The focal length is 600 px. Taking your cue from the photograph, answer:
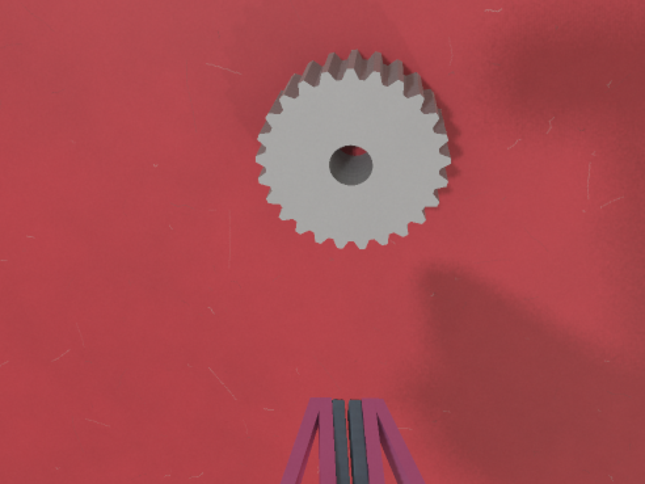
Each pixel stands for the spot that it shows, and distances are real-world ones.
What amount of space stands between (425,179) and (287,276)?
0.228 feet

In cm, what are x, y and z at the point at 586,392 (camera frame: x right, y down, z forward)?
(9.6, 5.5, 22.7)

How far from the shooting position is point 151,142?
0.636 feet

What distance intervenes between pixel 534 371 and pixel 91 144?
175mm

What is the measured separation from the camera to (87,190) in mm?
205

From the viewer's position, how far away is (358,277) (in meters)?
0.212

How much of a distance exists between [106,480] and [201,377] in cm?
8.7

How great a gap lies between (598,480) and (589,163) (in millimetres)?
138

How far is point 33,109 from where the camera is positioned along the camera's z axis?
0.630 ft

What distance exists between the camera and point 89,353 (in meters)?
0.244

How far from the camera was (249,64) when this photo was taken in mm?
178

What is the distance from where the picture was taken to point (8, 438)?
276 mm

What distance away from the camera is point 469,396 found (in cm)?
23.4

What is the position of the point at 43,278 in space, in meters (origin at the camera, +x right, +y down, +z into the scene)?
(-0.106, 0.014, 0.227)

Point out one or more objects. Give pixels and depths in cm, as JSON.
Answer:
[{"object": "gear", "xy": [349, 180], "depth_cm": 17.3}]
